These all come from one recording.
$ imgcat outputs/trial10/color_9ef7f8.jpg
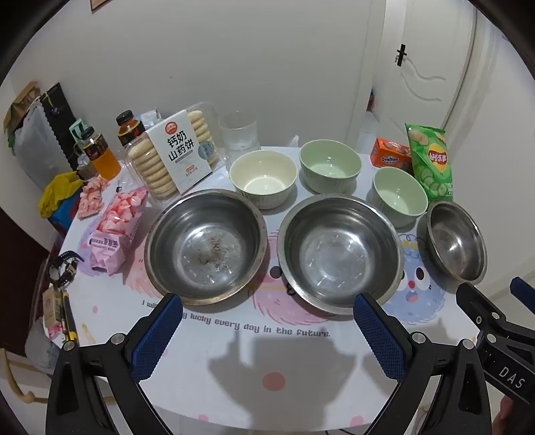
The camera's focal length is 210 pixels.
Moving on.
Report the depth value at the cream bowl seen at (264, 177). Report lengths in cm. 40.2 cm.
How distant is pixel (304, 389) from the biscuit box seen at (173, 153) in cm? 43.6 cm.
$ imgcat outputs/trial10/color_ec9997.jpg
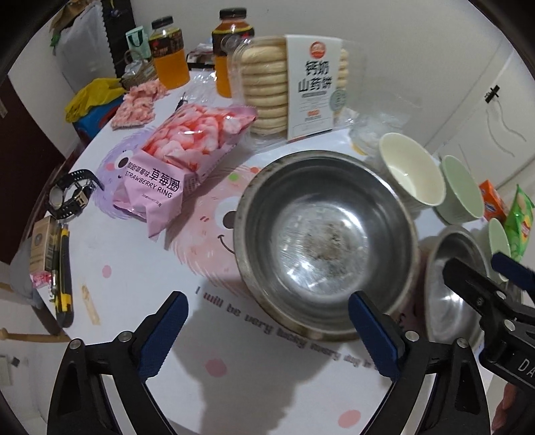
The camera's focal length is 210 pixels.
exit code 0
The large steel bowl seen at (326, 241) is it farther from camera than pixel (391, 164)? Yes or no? No.
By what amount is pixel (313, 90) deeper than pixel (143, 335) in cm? 14.4 cm.
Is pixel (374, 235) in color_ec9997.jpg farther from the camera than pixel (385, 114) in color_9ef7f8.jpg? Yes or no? No.
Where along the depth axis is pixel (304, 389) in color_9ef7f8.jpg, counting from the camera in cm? 21.5 cm.
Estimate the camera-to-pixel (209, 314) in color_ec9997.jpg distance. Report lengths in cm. 19.1 cm.
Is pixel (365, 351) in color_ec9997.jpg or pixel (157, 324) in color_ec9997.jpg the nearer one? Pixel (157, 324) in color_ec9997.jpg.
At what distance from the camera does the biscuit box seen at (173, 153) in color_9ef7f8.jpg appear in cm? 33.0 cm.
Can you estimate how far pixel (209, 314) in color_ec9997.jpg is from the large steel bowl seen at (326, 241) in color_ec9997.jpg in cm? 14.7 cm.
